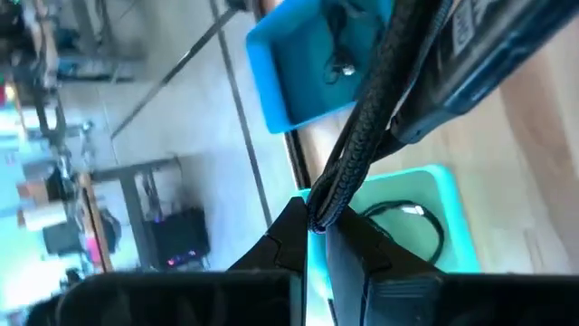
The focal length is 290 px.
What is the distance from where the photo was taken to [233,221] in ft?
8.334

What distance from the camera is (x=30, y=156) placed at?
343.4 centimetres

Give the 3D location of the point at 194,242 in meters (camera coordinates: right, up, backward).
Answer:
(-0.958, -0.748, -2.872)

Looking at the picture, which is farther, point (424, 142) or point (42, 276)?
point (42, 276)

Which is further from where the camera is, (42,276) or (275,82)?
(42,276)

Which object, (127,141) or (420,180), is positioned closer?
(420,180)

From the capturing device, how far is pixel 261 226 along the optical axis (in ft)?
7.374

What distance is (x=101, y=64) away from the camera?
131.12 inches

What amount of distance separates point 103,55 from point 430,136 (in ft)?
12.762

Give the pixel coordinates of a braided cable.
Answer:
(362, 126)

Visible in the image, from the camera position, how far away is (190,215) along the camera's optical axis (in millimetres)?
2943

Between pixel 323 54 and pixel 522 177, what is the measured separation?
0.325 metres

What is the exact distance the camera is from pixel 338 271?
80 millimetres

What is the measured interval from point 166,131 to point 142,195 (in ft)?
2.490

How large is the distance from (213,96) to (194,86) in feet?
1.113

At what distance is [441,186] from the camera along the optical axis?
32.7 cm

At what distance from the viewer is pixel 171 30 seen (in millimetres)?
2821

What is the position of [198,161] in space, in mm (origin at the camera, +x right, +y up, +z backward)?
(-907, 43, -2856)
